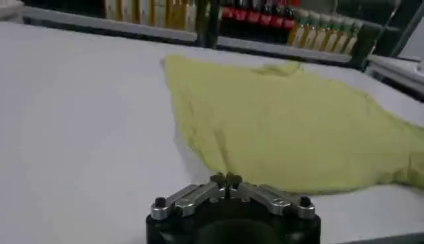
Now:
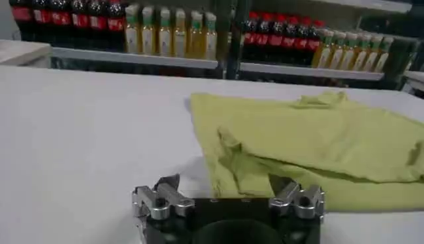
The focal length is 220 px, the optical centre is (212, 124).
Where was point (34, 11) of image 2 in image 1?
out of view
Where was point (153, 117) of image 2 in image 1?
[125, 72]
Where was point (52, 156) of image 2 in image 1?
[34, 93]
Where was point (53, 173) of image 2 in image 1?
[37, 105]
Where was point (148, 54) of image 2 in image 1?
[127, 21]
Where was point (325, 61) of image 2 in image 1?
[299, 41]
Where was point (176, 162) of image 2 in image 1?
[141, 104]
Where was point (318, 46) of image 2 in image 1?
[294, 25]
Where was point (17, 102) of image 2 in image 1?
out of view
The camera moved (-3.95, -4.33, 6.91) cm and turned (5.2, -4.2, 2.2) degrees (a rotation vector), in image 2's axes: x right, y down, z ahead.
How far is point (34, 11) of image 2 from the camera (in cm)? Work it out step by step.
Same point in image 1: out of view, so can't triangulate
Depth by eye: about 87.9 cm
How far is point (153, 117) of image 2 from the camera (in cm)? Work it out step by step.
Same point in image 1: (125, 72)
Lens distortion: small
With the camera's turn undone = (125, 72) rotated by (-5.2, 4.2, -2.2) degrees = (143, 97)
Disparity in y = 97 - 117 = -20 px
Pixels from centre = 97 - 124 = -27 px
Depth = (focal length * move down - pixels from centre * move ahead) / disparity = (220 * (-4.33) - (-27) * 6.91) / (-20) = (-952.6 - (-186.57)) / (-20) = -766.03 / (-20) = 38.3 cm
